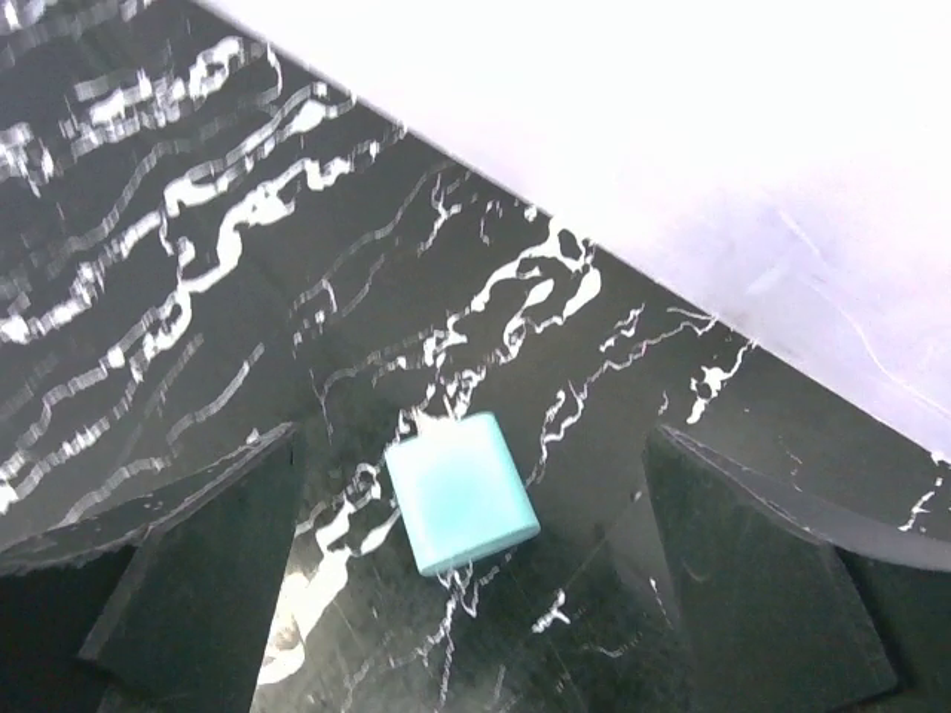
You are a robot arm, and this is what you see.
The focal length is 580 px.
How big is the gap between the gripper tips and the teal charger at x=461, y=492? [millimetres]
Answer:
50 millimetres
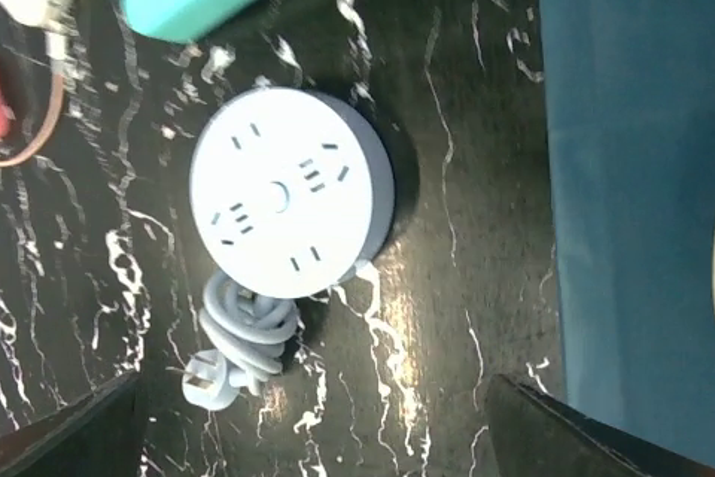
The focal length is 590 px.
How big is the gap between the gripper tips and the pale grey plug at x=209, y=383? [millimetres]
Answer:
204 millimetres
